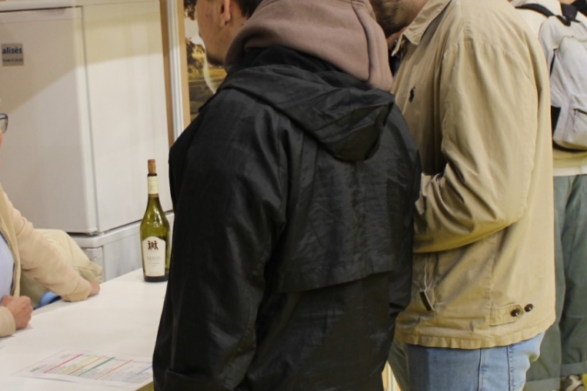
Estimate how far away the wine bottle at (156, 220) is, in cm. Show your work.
Opposite edges: (154, 159), (154, 282)
Physical size ≈ 34.9 cm
Apparent size = 282 - 159 = 123 px
Focal length ≈ 1050 px
Depth = focal length × physical size / apparent size = 1050 × 34.9 / 123 = 297.9 cm
